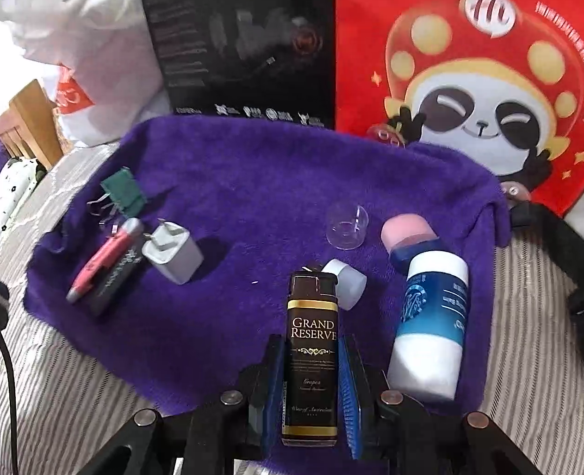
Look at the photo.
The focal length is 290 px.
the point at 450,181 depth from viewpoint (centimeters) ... 17.5
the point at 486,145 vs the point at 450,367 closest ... point at 450,367
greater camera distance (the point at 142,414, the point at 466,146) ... point at 466,146
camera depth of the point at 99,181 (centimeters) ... 22.2
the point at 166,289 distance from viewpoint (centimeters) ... 17.8
